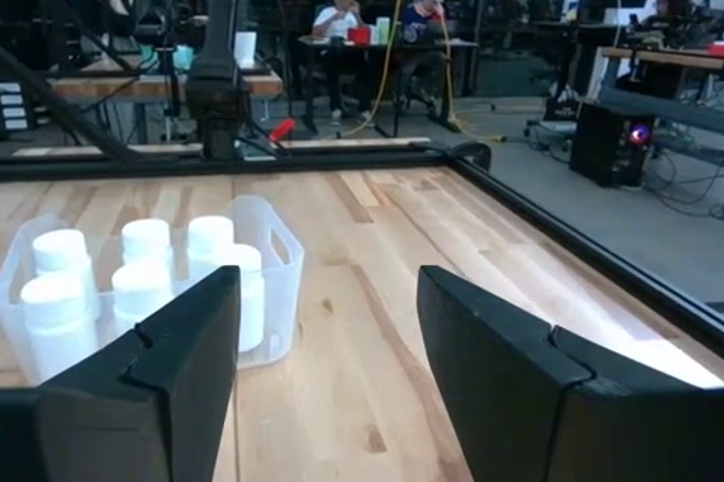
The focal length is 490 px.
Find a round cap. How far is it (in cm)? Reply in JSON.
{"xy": [60, 253], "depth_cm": 29.3}
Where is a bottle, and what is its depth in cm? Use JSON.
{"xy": [60, 324], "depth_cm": 28.3}
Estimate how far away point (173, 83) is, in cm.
159.4
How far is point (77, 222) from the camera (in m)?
0.584
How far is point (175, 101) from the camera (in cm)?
161.4
